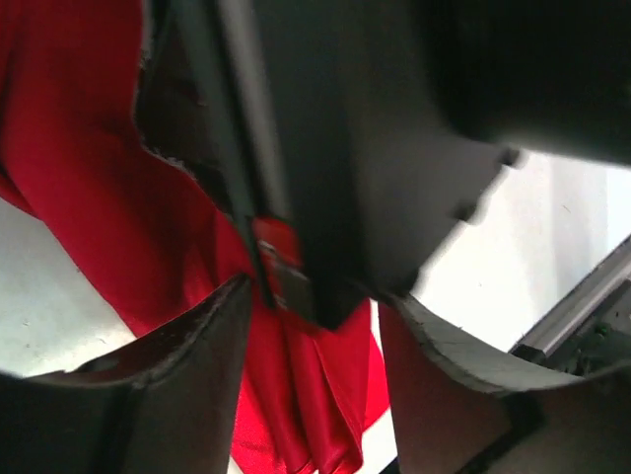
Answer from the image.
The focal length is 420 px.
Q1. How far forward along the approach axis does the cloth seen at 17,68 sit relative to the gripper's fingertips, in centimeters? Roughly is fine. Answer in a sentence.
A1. Along the gripper's pointing direction, the cloth seen at 17,68 lies ahead of the fingertips by 4 centimeters.

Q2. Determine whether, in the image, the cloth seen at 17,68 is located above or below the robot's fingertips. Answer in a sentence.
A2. The cloth seen at 17,68 appears above the robot's fingertips in the image.

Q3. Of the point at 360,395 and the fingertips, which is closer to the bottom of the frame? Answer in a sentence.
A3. The point at 360,395 is closer to the bottom edge than the fingertips.

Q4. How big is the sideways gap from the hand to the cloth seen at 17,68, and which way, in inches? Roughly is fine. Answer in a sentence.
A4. I need to move sideways to line up with the cloth seen at 17,68, and the move is 3 inches left.

